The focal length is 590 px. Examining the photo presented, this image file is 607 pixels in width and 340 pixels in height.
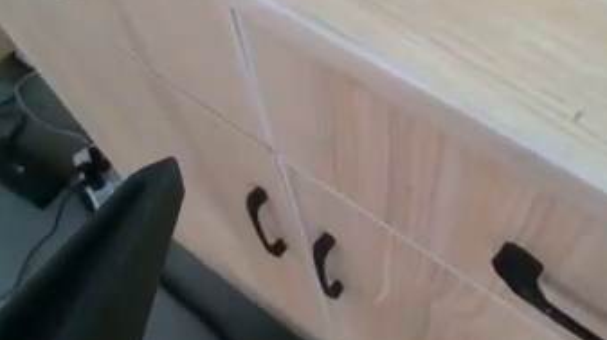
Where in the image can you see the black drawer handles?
(589,335)

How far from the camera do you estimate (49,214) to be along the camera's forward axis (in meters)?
1.373

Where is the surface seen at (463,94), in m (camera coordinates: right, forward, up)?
(0.067, 0.240, 0.032)

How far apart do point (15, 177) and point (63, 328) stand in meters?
1.451

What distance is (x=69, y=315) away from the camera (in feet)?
0.282

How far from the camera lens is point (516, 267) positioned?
31.2 cm

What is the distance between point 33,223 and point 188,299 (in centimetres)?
40.6

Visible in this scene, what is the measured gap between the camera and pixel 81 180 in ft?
4.493

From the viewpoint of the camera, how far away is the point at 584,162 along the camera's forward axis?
226 mm

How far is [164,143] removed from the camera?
2.292ft

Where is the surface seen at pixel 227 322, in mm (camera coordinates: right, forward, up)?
(-153, 1214, -316)

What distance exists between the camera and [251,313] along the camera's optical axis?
1216 mm

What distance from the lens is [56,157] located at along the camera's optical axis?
1.426m
